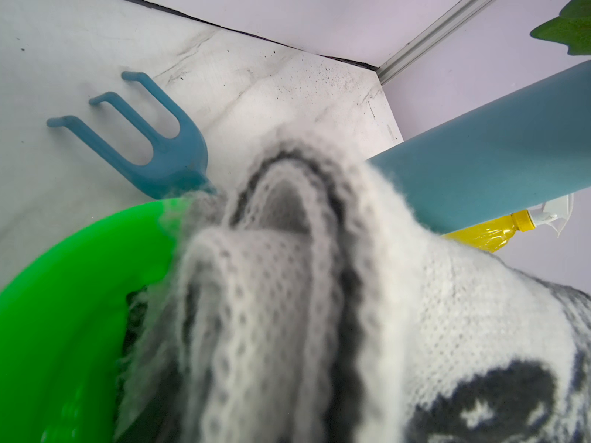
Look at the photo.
how far away is pixel (550, 182) from the camera in this shot
Answer in mm. No need to be exact. Tell me briefly.
Answer: The scene depth at pixel (550, 182) is 179 mm.
Give me the depth of pixel (112, 179). Answer in mm. No need to be exact. Tell me briefly.
Answer: The scene depth at pixel (112, 179) is 149 mm.
Does pixel (99, 194) appear closer to the camera than pixel (188, 167) in this picture? (yes/no)
Answer: Yes
Work out how far pixel (331, 29) is from the camera's viewpoint. Answer in mm. No need to be exact. Tell me briefly.
Answer: Pixel (331, 29) has a depth from the camera of 357 mm.
